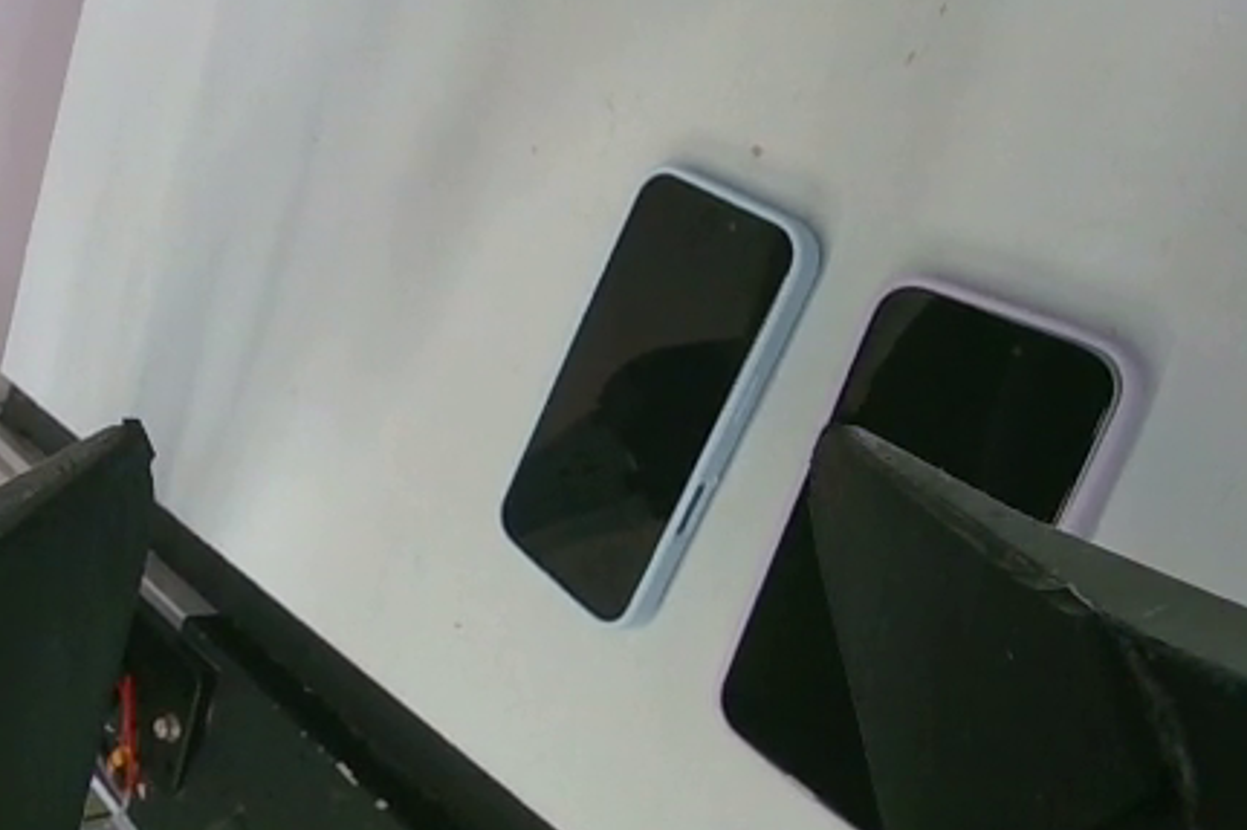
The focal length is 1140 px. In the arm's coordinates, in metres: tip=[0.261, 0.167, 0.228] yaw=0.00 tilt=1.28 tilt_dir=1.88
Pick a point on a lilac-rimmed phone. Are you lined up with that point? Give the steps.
Lilac-rimmed phone: at (988, 397)
Where the gripper would land if it went straight down: (1067, 526)
Error right in the picture ~ -0.012 m
Error up in the picture ~ 0.035 m
Picture right, in the arm's axes = (cos(yaw), sin(yaw)) = (cos(0.00), sin(0.00)) = (1.000, 0.000)
Picture up, in the arm's axes = (-sin(yaw), cos(yaw)) = (0.000, 1.000)
Move = error right * picture right + error up * picture up = -0.012 * (1.000, 0.000) + 0.035 * (0.000, 1.000) = (-0.012, 0.035) m
New position = tip + move = (0.261, 0.167) + (-0.012, 0.035) = (0.249, 0.202) m
Length of the move = sqrt((-0.012)**2 + 0.035**2) = 0.037 m
Lined up (within 0.02 m)? 0.037 >= 0.02, so no
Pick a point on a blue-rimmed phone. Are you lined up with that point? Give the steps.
Blue-rimmed phone: at (666, 394)
Where the gripper would land if it went straight down: (1067, 526)
Error right in the picture ~ -0.118 m
Error up in the picture ~ 0.051 m
Picture right, in the arm's axes = (cos(yaw), sin(yaw)) = (cos(0.00), sin(0.00)) = (1.000, 0.000)
Picture up, in the arm's axes = (-sin(yaw), cos(yaw)) = (0.000, 1.000)
Move = error right * picture right + error up * picture up = -0.118 * (1.000, 0.000) + 0.051 * (0.000, 1.000) = (-0.118, 0.051) m
New position = tip + move = (0.261, 0.167) + (-0.118, 0.051) = (0.143, 0.218) m
Length of the move = sqrt((-0.118)**2 + 0.051**2) = 0.129 m
Lined up (within 0.02 m)? 0.129 >= 0.02, so no
